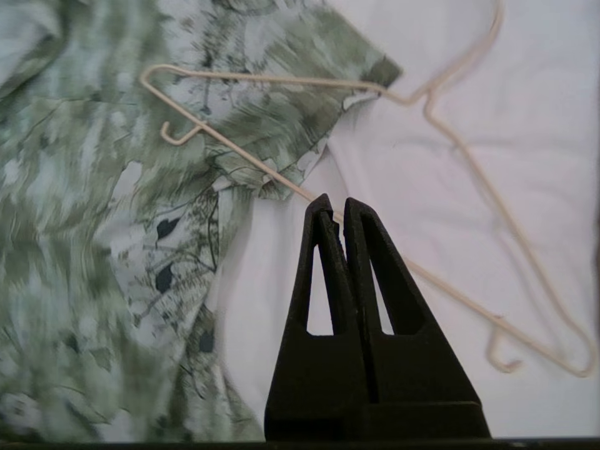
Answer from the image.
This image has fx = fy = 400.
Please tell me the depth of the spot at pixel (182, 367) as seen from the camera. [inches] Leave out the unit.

12.0

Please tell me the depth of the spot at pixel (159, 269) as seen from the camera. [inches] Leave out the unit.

12.1

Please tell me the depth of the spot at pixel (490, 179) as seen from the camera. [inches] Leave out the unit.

11.8

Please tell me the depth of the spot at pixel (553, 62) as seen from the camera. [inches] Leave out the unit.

11.9

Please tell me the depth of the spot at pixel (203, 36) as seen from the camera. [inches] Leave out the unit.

13.5

